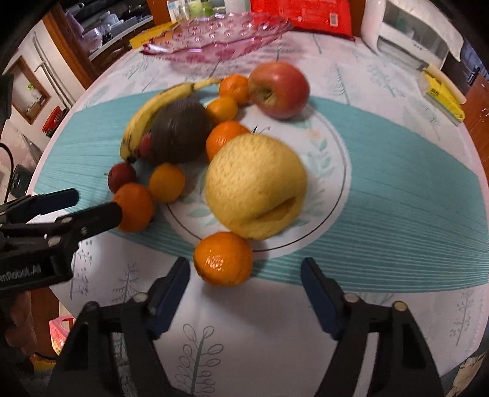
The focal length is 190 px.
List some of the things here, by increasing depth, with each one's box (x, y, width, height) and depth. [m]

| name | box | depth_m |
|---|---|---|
| yellow pear | [205, 134, 103, 106] | 0.090 |
| dark avocado | [151, 98, 63, 66] | 0.133 |
| red apple | [248, 61, 62, 59] | 0.145 |
| red apple | [108, 162, 29, 32] | 0.152 |
| yellow banana | [120, 78, 102, 84] | 0.173 |

